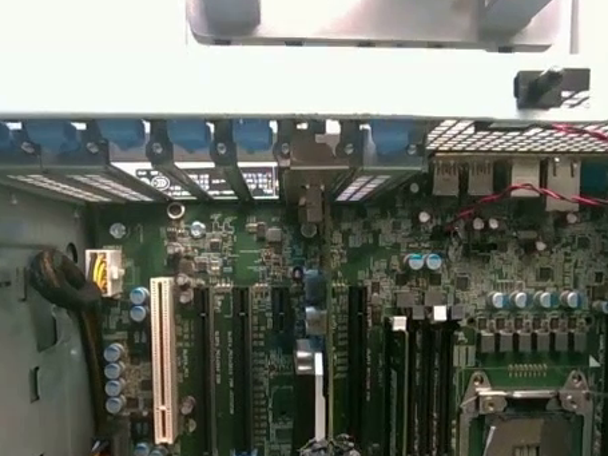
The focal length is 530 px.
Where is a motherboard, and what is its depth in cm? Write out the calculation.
Pixel: (390, 325)
Edge pixels: (107, 346), (605, 349)
Size in pixels = √((605 - 107)² + (349 - 346)²) = 498 px
Actual size ≈ 26.9 cm
Depth = focal length × actual size / size in pixels = 530 × 26.9 / 498 = 28.6 cm
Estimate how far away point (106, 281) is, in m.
0.252
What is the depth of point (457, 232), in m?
0.269
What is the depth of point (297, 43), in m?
0.285
